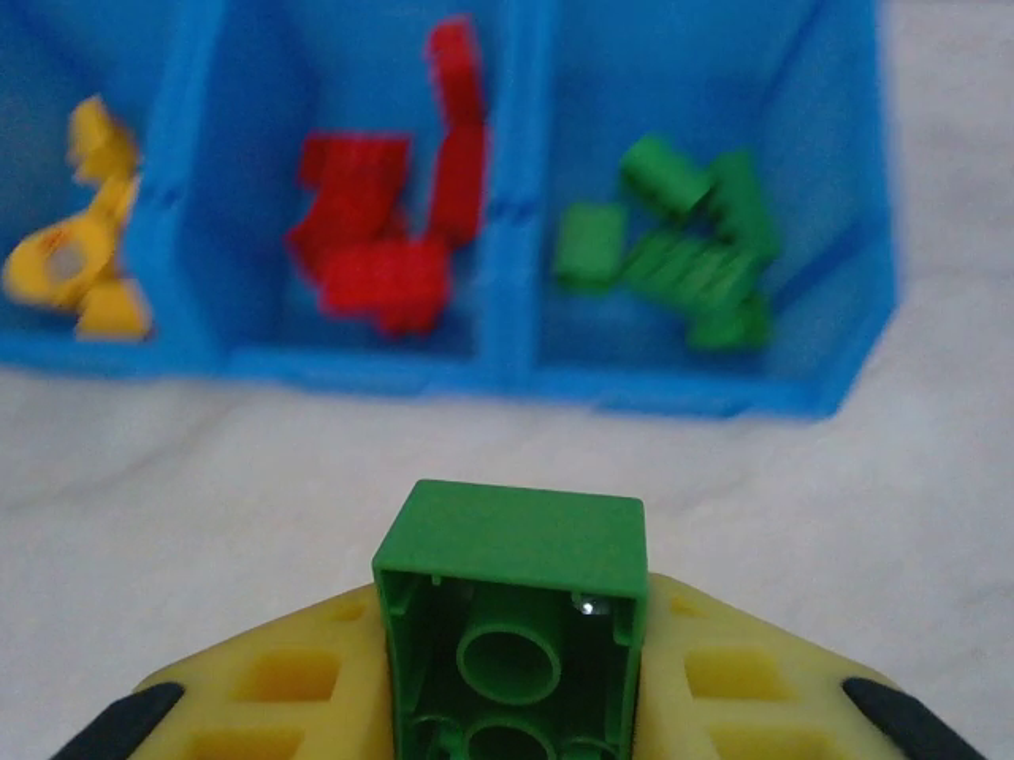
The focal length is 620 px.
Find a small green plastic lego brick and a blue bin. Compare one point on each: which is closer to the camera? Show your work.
Small green plastic lego brick: at (555, 616), depth ≈ 7.8 cm
Blue bin: at (224, 95), depth ≈ 29.4 cm
Compare the depths: 7.8 < 29.4
Closer: small green plastic lego brick
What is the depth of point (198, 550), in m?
0.341
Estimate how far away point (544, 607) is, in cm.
7.7
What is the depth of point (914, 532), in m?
0.321
